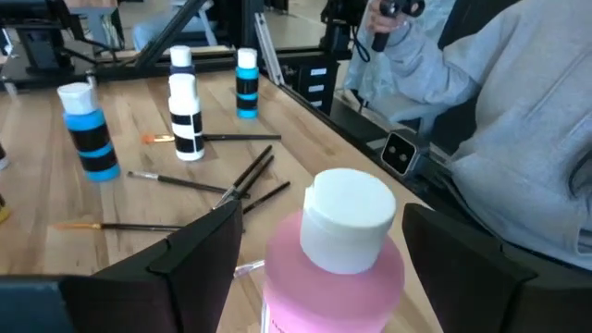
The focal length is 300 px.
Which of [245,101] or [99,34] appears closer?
[245,101]

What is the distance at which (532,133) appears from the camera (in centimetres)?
38.0

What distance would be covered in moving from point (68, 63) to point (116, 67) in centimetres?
7.4

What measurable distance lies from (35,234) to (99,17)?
4.888 ft

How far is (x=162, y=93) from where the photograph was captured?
519 mm

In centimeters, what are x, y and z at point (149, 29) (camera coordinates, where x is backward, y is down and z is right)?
(-185.5, -87.6, -92.9)

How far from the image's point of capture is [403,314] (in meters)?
0.235

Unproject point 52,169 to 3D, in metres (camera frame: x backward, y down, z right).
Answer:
(-0.331, 0.001, -0.275)

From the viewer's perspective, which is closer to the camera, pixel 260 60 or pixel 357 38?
pixel 260 60

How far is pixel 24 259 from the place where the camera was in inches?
9.48

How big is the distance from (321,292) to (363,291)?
13mm

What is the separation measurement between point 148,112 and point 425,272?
1.554ft

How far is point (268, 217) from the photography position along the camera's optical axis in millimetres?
304

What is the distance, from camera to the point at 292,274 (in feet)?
0.308

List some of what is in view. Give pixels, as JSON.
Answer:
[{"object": "grey sleeve", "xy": [442, 76]}]

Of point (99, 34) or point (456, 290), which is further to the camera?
point (99, 34)

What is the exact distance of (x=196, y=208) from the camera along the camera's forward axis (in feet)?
1.003

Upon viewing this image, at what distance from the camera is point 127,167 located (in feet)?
1.140
